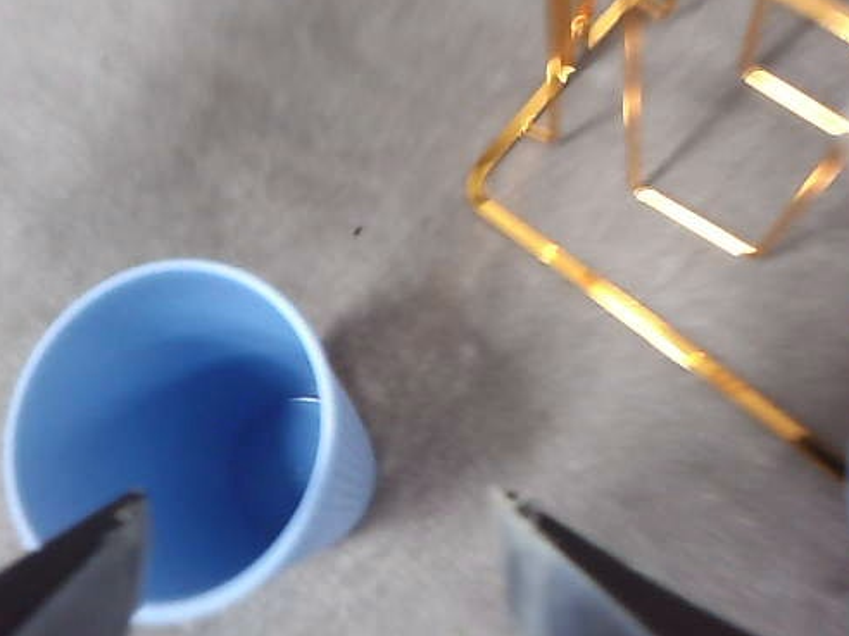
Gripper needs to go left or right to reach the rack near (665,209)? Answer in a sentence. I'd say right.
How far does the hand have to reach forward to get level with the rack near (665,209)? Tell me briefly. Still 14.9 centimeters.
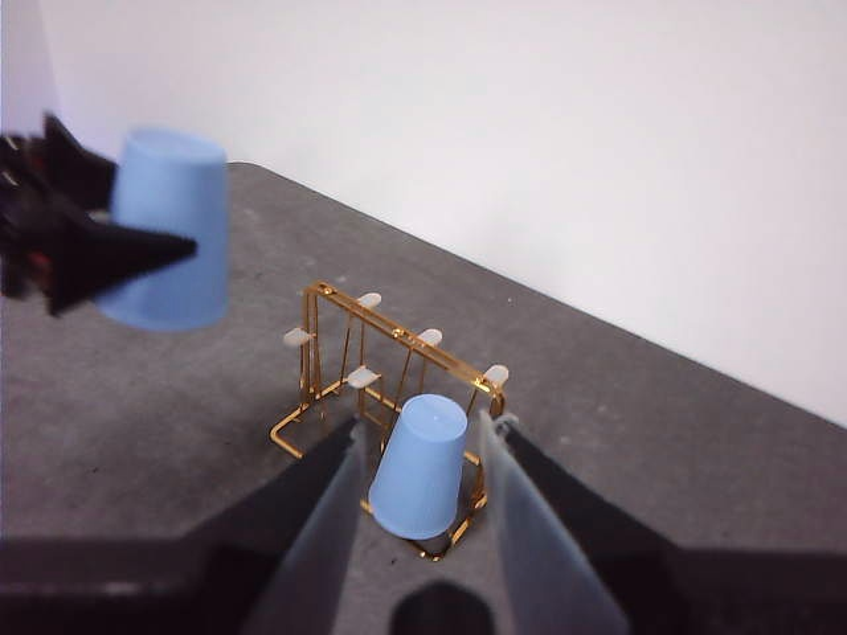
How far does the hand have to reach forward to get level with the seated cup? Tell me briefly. Still 29.0 centimeters.
